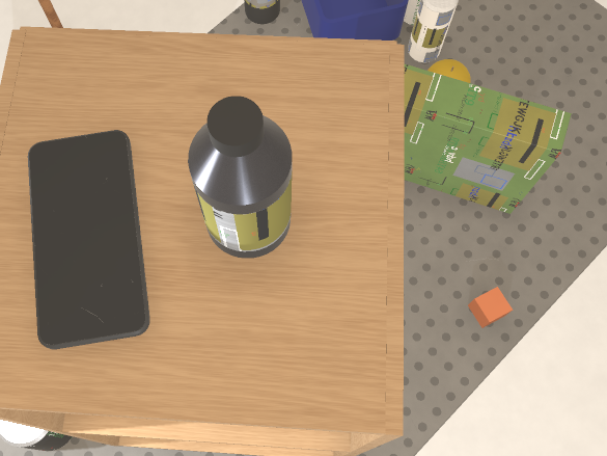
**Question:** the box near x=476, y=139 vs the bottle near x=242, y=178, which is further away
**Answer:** box

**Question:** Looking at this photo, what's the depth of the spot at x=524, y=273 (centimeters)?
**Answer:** 102.6

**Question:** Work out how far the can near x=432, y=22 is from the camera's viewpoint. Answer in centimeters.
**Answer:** 105.2

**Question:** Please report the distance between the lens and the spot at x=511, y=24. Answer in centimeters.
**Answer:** 118.1

